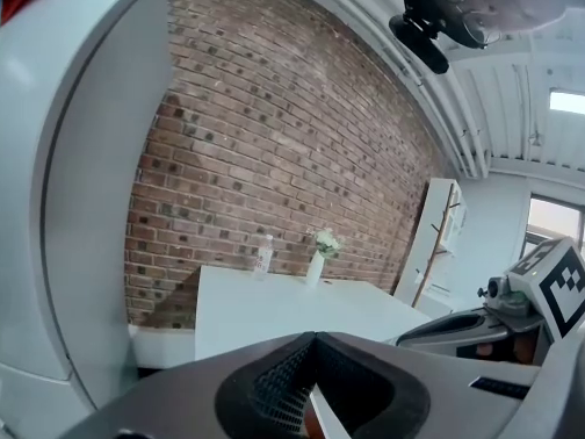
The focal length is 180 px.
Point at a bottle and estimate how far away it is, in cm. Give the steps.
Location: (267, 243)
Edge pixels: (259, 278), (269, 235)
Apparent span = sqrt((269 - 259)^2 + (278 - 235)^2) = 44 px
Real span: about 20.5 cm
Depth = focal length * real span / apparent span = 180 * 20.5 / 44 = 83.9 cm
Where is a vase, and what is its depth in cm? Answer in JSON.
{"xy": [316, 266], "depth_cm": 92.8}
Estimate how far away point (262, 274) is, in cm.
79.8
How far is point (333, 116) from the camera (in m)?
0.890
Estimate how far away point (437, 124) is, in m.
1.472
